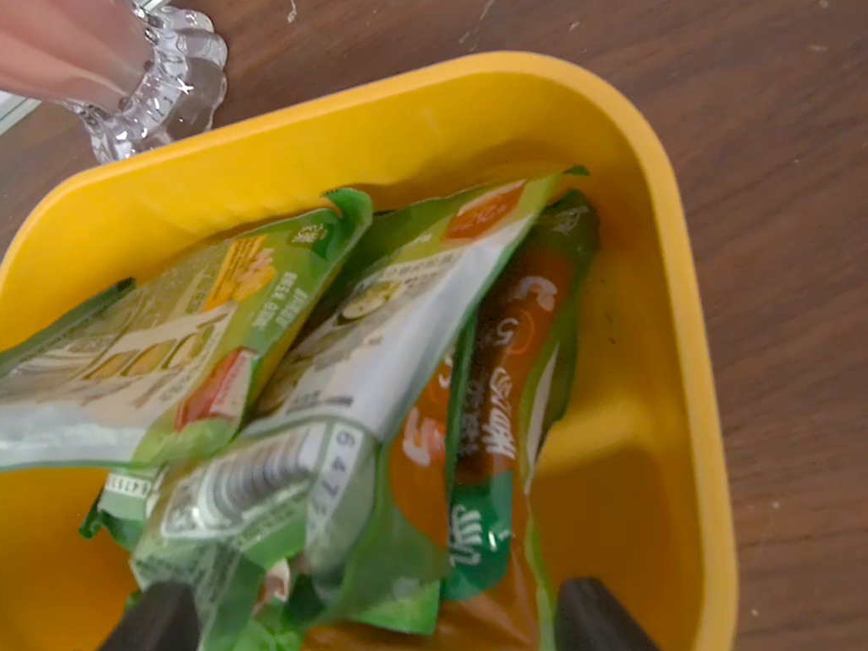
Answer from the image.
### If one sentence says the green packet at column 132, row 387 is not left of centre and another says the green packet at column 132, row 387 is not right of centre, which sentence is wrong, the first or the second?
the first

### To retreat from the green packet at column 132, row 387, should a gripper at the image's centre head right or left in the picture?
right

